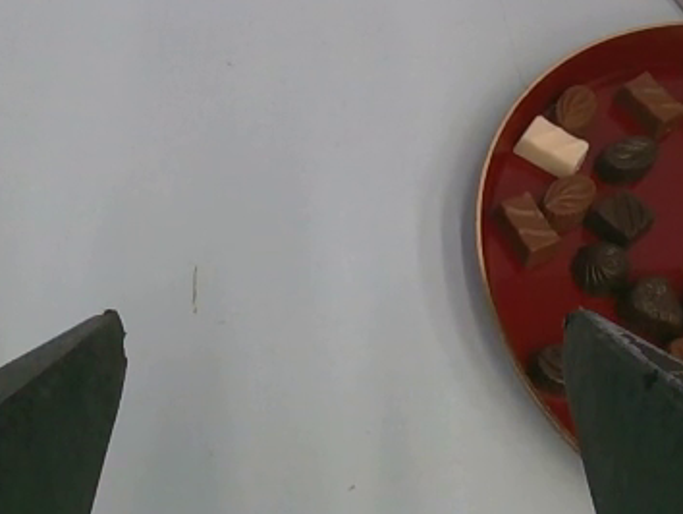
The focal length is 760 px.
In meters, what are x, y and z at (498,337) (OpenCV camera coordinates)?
(0.078, 0.040, 0.375)

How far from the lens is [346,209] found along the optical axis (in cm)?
40.6

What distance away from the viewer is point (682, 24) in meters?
0.43

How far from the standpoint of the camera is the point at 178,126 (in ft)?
1.40

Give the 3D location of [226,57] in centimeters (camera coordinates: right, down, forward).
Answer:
(-6.9, -12.0, 45.2)

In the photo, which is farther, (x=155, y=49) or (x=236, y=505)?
(x=155, y=49)

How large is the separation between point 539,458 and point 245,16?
30.9 centimetres

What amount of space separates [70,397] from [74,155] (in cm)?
32.2

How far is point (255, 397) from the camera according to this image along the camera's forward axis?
0.36 meters

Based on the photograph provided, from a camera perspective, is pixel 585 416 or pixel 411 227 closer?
pixel 585 416

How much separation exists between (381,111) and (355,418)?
0.590ft

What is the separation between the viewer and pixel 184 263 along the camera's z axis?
0.39m

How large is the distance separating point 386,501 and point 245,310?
0.11 m

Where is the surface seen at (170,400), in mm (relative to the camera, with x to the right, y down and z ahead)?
(-80, 68, 357)

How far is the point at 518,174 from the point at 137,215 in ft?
0.68

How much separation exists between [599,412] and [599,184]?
30.9 centimetres

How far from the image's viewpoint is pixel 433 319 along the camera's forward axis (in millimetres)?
379

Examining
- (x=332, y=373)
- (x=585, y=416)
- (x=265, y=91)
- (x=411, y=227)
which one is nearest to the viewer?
(x=585, y=416)

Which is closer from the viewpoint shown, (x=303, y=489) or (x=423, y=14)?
(x=303, y=489)

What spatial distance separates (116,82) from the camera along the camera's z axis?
44.1 cm

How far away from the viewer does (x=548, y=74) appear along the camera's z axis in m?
0.42

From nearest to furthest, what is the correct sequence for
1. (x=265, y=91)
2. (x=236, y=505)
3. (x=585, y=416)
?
(x=585, y=416) < (x=236, y=505) < (x=265, y=91)

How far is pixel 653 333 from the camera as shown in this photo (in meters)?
0.37
